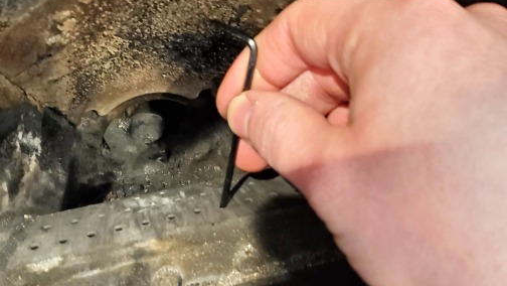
The longest measurement of the allen wrench is around 2.7 in.
From the look of it, the allen wrench is 15.6 in from the camera.
